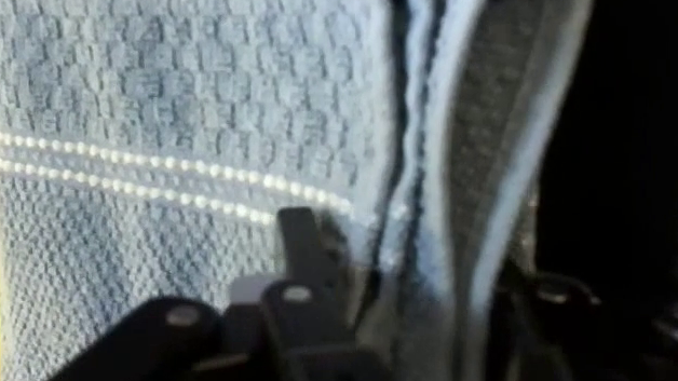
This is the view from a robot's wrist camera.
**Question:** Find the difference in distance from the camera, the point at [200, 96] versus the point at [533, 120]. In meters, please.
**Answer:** 0.049 metres

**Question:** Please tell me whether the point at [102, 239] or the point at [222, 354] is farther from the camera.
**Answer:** the point at [102, 239]

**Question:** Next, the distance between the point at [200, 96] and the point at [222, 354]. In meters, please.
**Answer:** 0.090 metres

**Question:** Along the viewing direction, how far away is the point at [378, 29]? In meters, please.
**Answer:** 0.149 metres

